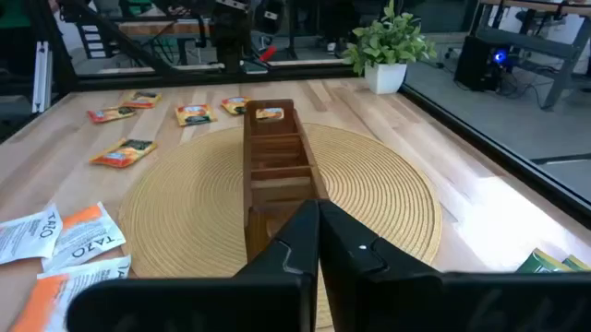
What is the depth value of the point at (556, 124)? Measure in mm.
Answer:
2429 millimetres
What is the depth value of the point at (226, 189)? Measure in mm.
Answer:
370 millimetres
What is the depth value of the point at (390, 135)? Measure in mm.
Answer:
498 millimetres
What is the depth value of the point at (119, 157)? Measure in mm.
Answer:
422 millimetres
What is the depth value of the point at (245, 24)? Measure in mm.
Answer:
532 millimetres
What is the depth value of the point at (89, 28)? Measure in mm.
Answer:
631 millimetres
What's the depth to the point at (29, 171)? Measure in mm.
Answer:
400 millimetres
